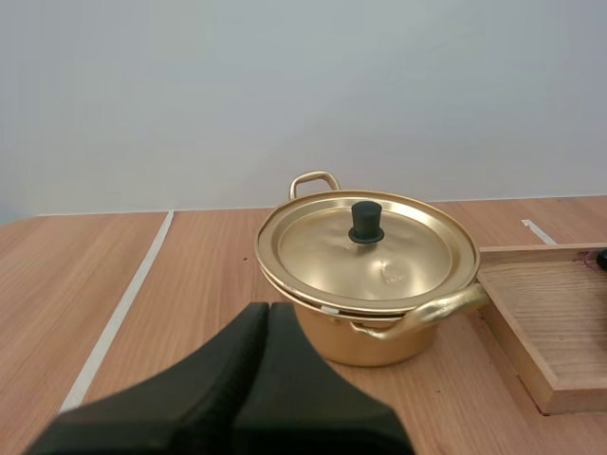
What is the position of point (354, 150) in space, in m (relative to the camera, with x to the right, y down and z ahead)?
(0.056, -0.095, 0.464)

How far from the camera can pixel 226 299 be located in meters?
0.343

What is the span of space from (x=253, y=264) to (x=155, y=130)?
0.207 m

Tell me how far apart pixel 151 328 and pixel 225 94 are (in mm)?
266

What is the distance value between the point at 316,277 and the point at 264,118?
0.827 feet

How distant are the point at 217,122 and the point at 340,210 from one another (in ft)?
0.661

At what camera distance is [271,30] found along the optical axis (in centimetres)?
39.1

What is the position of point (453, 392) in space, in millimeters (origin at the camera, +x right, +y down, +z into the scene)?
(100, 117, 254)

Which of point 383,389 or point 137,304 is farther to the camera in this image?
point 137,304

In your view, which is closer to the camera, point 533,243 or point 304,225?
point 304,225

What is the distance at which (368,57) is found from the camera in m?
0.409

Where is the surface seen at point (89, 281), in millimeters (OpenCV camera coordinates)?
(-222, 56, 369)

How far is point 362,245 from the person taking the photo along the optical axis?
0.911 feet

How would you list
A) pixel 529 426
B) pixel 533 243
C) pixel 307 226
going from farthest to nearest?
1. pixel 533 243
2. pixel 307 226
3. pixel 529 426

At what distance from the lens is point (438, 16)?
1.284ft

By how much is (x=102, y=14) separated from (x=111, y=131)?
12.4 centimetres

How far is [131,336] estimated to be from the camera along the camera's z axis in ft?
0.995

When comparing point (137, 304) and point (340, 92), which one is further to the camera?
point (340, 92)

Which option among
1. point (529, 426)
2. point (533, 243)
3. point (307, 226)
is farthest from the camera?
point (533, 243)

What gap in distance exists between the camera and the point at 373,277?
0.252 metres

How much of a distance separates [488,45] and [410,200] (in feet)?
0.714

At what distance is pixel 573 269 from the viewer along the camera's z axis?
0.355 m

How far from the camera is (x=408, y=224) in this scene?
316mm
